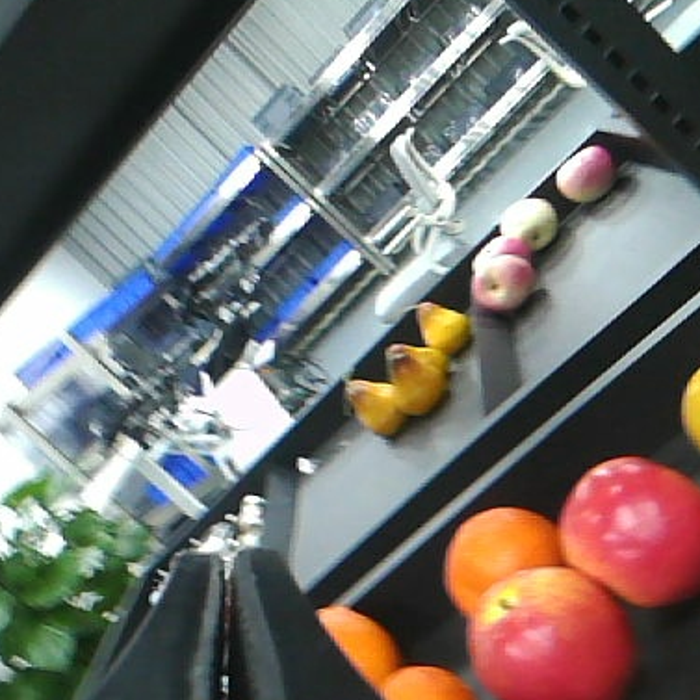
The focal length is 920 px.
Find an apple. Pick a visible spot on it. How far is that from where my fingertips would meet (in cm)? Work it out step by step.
Where the fingertips would meet: at (232, 620), depth: about 12.0 cm
Apple: at (643, 530), depth: about 55.3 cm
Ahead = object depth - fingertip depth = 55.3 - 12.0 = 43.3 cm
Right of the fingertips: about 24.4 cm
Down from the fingertips: about 5.2 cm
Distance = sqrt(ahead^2 + right^2 + down^2) = sqrt(43.3^2 + 24.4^2 + 5.2^2) = 50.0 cm
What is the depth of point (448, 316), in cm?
140.2
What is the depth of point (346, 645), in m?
0.776
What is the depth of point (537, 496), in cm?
77.9
